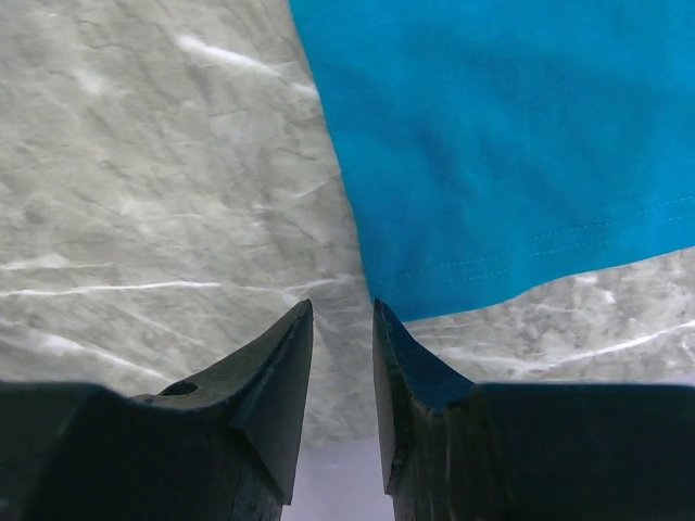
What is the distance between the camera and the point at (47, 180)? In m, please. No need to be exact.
Maybe 0.12 meters.

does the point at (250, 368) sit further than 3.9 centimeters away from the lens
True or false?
true

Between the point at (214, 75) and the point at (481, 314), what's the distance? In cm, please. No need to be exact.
The distance is about 12 centimeters.

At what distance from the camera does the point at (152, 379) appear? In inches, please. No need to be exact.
It's about 7 inches away.

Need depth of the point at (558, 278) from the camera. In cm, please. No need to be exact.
That's 15 centimeters.

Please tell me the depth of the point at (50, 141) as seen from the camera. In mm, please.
Roughly 117 millimeters from the viewpoint.

